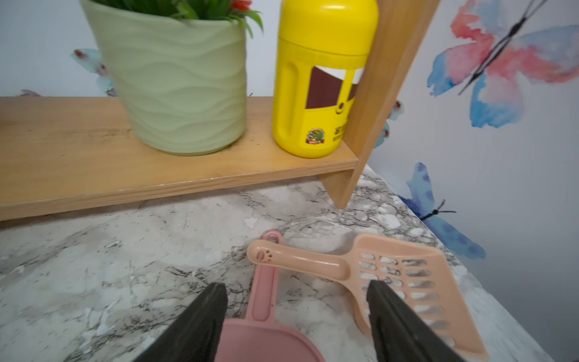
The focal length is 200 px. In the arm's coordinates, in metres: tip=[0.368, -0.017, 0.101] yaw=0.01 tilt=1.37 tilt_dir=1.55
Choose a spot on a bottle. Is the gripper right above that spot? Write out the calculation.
Bottle: pixel (326, 29)
Going straight down, the gripper lands at: (276, 350)
Error right in the picture ≈ 0.011 m
Error up in the picture ≈ 0.121 m
Picture right, in the arm's axes = (cos(yaw), sin(yaw)) = (cos(0.01), sin(0.01)) = (1.000, 0.010)
Picture up, in the arm's axes = (-sin(yaw), cos(yaw)) = (-0.010, 1.000)
Move = error right × picture right + error up × picture up = 0.011 × (1.000, 0.010) + 0.121 × (-0.010, 1.000) = (0.010, 0.121) m
Goal = tip + move = (0.368, -0.017) + (0.010, 0.121) = (0.378, 0.104) m
Distance to move = √(0.010² + 0.121²) = 0.121 m
Lined up (within 0.02 m)? 0.121 ≥ 0.02, so no
